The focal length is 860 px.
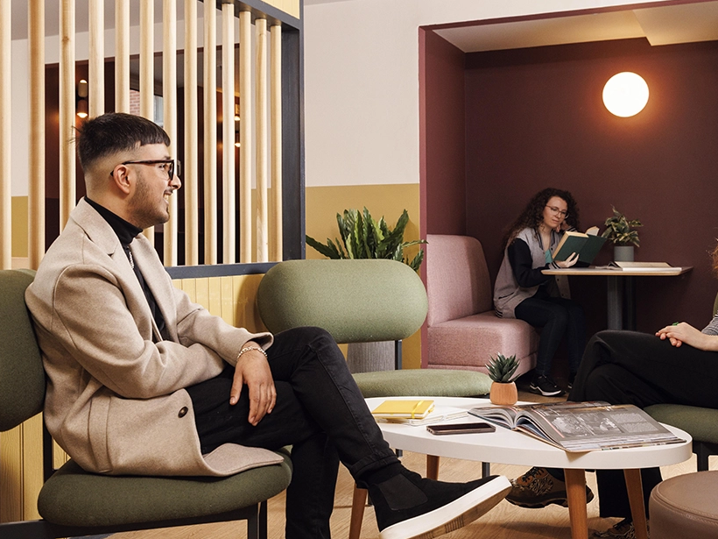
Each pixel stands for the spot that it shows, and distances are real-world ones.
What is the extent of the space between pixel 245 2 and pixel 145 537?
227 centimetres

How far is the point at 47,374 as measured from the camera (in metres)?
1.93

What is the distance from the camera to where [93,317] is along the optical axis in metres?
1.83

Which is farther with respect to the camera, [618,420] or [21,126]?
[21,126]

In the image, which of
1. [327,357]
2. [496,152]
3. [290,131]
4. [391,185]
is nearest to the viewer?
[327,357]

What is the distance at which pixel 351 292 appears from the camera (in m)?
3.43

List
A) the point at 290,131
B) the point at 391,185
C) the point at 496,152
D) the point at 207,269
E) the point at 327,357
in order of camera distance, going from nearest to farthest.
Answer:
the point at 327,357
the point at 207,269
the point at 290,131
the point at 391,185
the point at 496,152

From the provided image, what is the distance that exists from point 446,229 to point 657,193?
1.48m

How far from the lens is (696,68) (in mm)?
5867

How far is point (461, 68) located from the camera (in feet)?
21.0

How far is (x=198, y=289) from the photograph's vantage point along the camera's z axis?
11.0ft

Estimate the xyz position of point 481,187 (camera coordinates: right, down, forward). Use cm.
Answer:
(90, -61, 640)

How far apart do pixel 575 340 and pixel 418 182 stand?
56.0 inches

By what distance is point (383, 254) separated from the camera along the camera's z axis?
461 cm

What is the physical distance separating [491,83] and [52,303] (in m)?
5.01

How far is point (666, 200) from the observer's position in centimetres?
595

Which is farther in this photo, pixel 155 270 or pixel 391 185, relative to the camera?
pixel 391 185

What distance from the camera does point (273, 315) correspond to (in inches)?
132

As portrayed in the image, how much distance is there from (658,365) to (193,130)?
2.01 m

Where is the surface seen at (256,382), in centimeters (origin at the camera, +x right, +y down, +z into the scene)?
(-24, 27, 204)

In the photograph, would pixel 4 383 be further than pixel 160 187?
No

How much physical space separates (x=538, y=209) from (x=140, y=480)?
4339 millimetres

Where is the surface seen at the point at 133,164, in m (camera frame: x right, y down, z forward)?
(-0.55, -0.26, 2.12)
